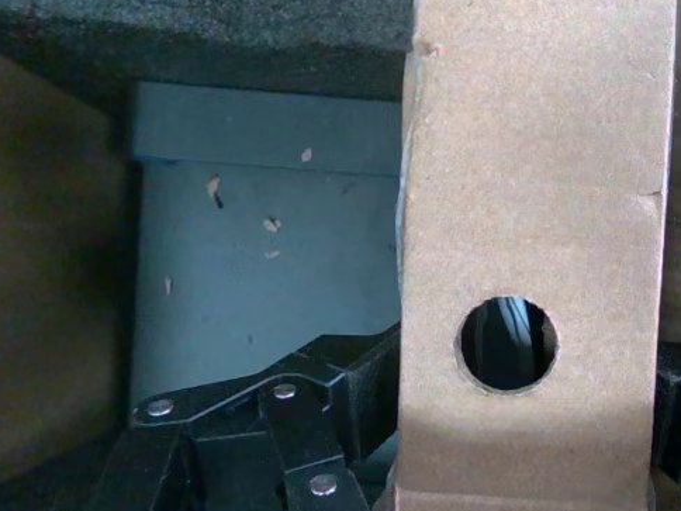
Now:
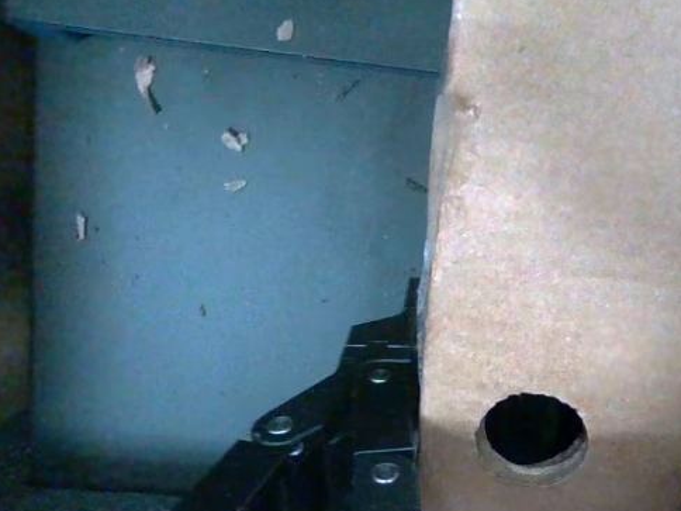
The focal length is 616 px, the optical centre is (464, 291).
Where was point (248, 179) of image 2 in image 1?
[281, 250]
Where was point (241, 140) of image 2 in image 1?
[276, 224]
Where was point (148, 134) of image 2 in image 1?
[214, 223]
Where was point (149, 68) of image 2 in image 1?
[216, 180]
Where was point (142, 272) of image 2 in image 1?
[208, 315]
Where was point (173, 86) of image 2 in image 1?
[232, 191]
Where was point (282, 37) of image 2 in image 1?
[304, 159]
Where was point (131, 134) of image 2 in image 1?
[204, 223]
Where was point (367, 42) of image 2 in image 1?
[359, 160]
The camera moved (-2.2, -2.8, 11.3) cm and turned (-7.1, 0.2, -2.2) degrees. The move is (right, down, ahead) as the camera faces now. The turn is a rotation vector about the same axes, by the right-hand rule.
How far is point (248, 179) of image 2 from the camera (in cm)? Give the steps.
Match in image 1: (281, 250)
Lens distortion: small
Without the rotation = (281, 250) rotated by (7.1, -0.2, 2.2) degrees = (279, 165)
Disparity in x = 279 − 248 = 31 px
Pixels from centre = 279 − 464 = -185 px
Depth = (focal length × move right − pixels from centre × move ahead) ÷ disparity = (616 × (-2.2) − (-185) × 11.3) ÷ 31 = (-1355.2 − (-2090.5)) ÷ 31 = 735.3 ÷ 31 = 23.7 cm
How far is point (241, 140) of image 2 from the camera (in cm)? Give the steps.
Match in image 1: (276, 224)
Lens distortion: small
Without the rotation = (276, 224) rotated by (7.1, -0.2, 2.2) degrees = (274, 138)
Disparity in x = 274 − 241 = 33 px
Pixels from centre = 274 − 464 = -190 px
Depth = (focal length × move right − pixels from centre × move ahead) ÷ disparity = (616 × (-2.2) − (-190) × 11.3) ÷ 33 = (-1355.2 − (-2147)) ÷ 33 = 791.8 ÷ 33 = 24.0 cm
